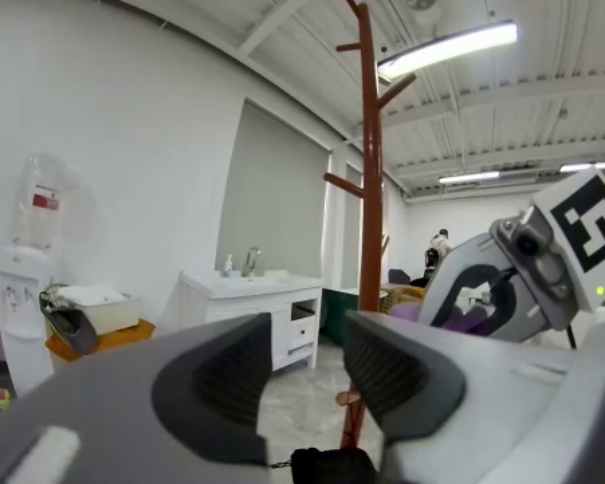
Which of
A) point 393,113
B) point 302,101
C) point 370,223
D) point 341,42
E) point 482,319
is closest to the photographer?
point 482,319

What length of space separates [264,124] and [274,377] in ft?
7.427

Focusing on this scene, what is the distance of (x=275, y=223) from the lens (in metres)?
1.945

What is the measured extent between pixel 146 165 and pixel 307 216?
1.639 meters

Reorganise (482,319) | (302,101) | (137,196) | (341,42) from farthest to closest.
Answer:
(302,101), (341,42), (137,196), (482,319)

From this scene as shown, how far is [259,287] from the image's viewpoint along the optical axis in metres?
1.209

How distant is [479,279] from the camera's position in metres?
0.149

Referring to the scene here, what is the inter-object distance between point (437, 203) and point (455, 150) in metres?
1.545

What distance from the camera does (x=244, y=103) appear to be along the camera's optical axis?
1605 millimetres

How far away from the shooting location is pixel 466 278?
14.8 centimetres

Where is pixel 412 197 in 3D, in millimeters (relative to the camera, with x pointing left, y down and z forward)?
(-2499, -966, 4139)

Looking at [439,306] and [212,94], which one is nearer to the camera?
[439,306]

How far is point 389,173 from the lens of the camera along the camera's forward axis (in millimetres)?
3518

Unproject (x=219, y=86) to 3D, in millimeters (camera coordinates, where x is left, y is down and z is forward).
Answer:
(741, -1323, 1377)

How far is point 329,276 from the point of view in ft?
8.326

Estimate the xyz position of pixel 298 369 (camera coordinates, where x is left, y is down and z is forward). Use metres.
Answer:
(0.040, 1.073, 1.582)

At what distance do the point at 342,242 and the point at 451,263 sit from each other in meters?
2.544

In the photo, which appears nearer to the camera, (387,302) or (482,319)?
(482,319)

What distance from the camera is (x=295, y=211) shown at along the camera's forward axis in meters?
2.149

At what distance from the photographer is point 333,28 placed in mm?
1100

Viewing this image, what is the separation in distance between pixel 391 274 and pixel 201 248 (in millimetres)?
3003

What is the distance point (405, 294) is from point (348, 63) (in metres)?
2.970

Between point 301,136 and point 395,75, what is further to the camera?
point 301,136
